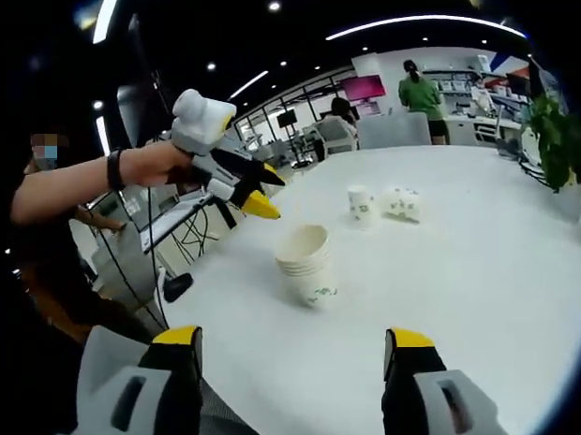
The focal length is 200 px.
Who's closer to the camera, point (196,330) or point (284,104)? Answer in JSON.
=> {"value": "point (196,330)"}
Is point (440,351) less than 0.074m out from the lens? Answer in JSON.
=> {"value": false}
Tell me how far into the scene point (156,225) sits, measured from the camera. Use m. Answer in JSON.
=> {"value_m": 0.581}
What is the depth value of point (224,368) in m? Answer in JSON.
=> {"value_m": 0.208}
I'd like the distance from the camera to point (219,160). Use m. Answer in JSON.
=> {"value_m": 0.266}
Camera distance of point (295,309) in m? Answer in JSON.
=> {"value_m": 0.275}
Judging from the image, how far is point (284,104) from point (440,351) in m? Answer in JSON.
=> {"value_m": 6.117}
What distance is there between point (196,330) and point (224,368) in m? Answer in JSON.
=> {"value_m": 0.198}
